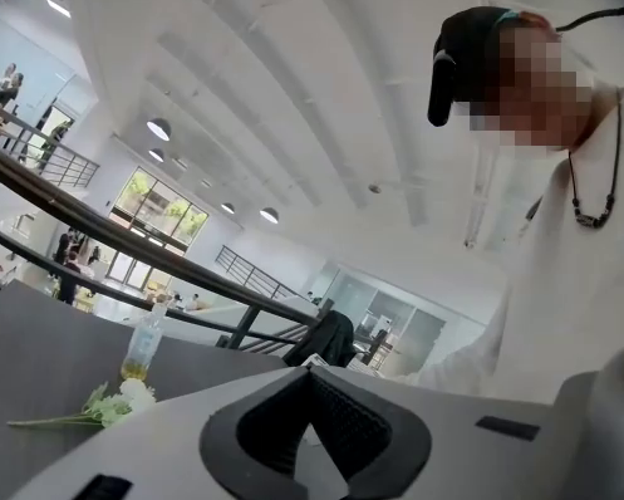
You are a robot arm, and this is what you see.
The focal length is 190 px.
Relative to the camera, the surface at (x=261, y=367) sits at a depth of 2.5 ft.
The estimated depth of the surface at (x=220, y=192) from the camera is 21.0 ft.
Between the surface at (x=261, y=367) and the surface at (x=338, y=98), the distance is 11.0 ft.
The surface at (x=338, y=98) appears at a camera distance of 8.1 ft.
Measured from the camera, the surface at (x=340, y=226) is 16.4 ft away.
